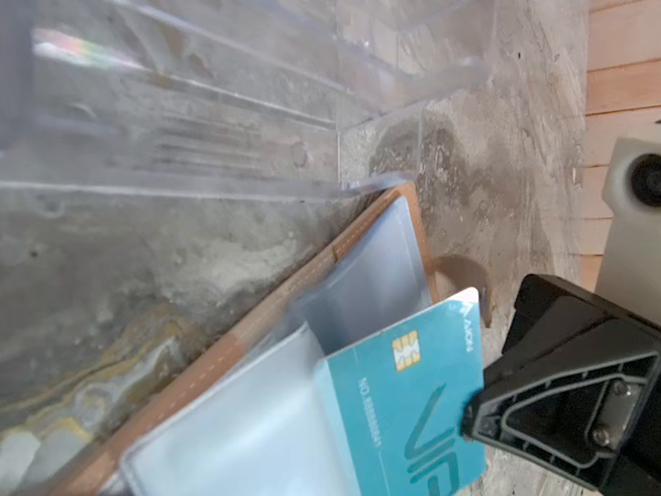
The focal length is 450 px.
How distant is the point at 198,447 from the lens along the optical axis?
10.4 cm

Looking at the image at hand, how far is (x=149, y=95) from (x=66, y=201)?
1.07 inches

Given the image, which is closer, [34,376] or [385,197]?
[34,376]

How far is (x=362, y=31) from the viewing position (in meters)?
0.158

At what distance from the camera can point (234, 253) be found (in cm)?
11.8

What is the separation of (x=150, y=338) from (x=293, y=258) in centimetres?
4.6

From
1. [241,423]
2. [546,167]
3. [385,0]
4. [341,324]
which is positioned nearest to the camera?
[241,423]

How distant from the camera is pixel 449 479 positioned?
154mm

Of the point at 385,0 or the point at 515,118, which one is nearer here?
the point at 385,0

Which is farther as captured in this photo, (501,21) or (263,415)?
(501,21)

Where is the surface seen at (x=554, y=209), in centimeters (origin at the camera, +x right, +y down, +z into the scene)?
(21.6, -3.4, 41.1)

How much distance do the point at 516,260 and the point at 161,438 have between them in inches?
11.01

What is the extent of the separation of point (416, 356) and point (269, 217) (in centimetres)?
6.0

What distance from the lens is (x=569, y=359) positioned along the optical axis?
153 mm

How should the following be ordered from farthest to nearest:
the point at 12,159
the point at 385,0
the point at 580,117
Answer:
1. the point at 580,117
2. the point at 385,0
3. the point at 12,159

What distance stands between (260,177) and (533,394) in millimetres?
115

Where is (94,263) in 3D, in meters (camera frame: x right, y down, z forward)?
(-0.045, 0.003, 0.092)

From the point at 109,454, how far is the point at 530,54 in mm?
344

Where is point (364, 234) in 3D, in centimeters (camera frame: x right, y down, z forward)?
(1.3, -0.4, 16.1)

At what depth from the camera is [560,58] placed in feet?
1.320

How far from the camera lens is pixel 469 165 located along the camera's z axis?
238 millimetres

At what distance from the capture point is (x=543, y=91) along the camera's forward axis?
357 millimetres

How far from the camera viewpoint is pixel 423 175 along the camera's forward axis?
197mm
